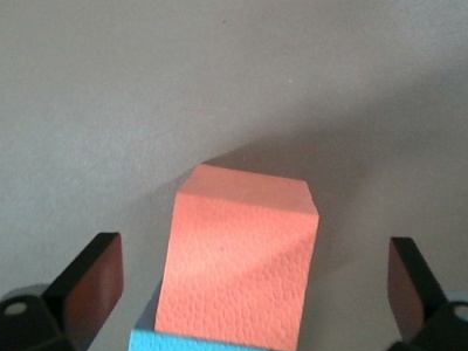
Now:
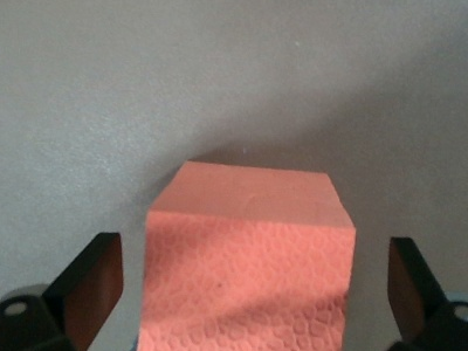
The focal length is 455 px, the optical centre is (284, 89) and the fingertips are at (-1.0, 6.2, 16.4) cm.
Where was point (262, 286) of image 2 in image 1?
[250, 251]
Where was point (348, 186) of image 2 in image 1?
[320, 191]
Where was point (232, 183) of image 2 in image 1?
[234, 180]
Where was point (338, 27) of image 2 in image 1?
[322, 71]
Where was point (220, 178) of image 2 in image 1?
[225, 177]
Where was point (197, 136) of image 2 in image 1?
[209, 145]
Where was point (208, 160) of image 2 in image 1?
[216, 164]
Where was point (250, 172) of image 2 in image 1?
[248, 175]
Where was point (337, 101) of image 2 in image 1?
[317, 126]
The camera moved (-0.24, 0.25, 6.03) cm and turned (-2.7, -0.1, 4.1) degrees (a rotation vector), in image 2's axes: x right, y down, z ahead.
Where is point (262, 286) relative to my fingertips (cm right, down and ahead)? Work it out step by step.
Match in image 1: (250, 251)
Lens distortion: small
Corrected for the turn = (250, 251) rotated by (2.7, 0.1, -4.1) degrees = (262, 229)
Disparity in y = 229 - 286 = -57 px
Pixels from centre = 229 - 89 = 140 px
Depth = (focal length * move down - pixels from centre * move ahead) / disparity = (455 * 0.25 - 140 * 6.03) / (-57) = (113.75 - 844.2) / (-57) = -730.45 / (-57) = 12.8 cm
Right of the camera = (x - centre x) * depth / focal length = (262 - 284) * 12.8 / 455 = -0.6 cm
Down from the camera = (y - centre y) * depth / focal length = (286 - 89) * 12.8 / 455 = 5.5 cm
From the fingertips = (right, down, depth) - fingertips = (-0.6, 5.5, 12.8) - (-1.0, 6.2, 16.4) = (0.4, -0.7, -3.6) cm
Between the fingers? maybe
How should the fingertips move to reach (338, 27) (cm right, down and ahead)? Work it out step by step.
Match in image 1: (322, 71)
Lens distortion: small
Corrected for the turn = (322, 71) rotated by (2.7, 0.1, -4.1) degrees = (321, 47)
Disparity in y = 47 - 27 = 20 px
Pixels from centre = 47 - 89 = -42 px
Depth = (focal length * move down - pixels from centre * move ahead) / disparity = (455 * 0.25 - (-42) * 6.03) / 20 = (113.75 - (-253.26)) / 20 = 367.01 / 20 = 18.4 cm
Right of the camera = (x - centre x) * depth / focal length = (338 - 284) * 18.4 / 455 = 2.2 cm
Down from the camera = (y - centre y) * depth / focal length = (27 - 89) * 18.4 / 455 = -2.5 cm
From the fingertips = (right, down, depth) - fingertips = (2.2, -2.5, 18.4) - (-1.0, 6.2, 16.4) = (3.2, -8.7, 2.0) cm
Between the fingers? no
